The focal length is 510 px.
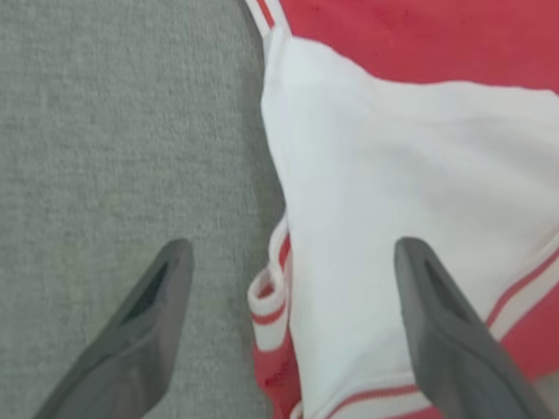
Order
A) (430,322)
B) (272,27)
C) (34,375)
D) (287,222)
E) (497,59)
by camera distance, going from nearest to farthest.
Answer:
(430,322) < (34,375) < (287,222) < (272,27) < (497,59)

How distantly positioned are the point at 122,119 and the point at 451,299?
12.1 cm

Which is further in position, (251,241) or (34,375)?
(251,241)

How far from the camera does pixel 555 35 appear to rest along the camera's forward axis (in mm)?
247

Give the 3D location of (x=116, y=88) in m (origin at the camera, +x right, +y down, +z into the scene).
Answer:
(-0.054, -0.040, 0.169)

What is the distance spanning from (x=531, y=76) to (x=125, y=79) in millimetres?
176

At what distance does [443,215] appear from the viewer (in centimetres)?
18.0

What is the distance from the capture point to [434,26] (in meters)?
0.221

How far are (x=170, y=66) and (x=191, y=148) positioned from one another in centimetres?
3.2

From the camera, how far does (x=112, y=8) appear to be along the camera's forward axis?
0.180m

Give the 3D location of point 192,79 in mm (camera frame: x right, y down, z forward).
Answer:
(-30, -45, 178)

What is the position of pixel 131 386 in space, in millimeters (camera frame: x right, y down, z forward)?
(-23, 28, 77)

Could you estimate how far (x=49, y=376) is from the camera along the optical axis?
13.4 centimetres

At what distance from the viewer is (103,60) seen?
171 mm

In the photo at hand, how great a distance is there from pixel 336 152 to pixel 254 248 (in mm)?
44

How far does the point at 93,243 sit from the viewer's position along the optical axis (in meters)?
0.149

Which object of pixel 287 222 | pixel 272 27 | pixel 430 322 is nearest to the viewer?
pixel 430 322

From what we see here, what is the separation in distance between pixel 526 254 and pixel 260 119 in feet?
0.362

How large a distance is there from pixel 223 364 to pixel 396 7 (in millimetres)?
163

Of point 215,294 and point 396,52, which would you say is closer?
point 215,294

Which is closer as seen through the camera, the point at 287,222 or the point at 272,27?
the point at 287,222

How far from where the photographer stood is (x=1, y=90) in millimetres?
157

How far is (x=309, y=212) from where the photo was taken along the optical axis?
161mm
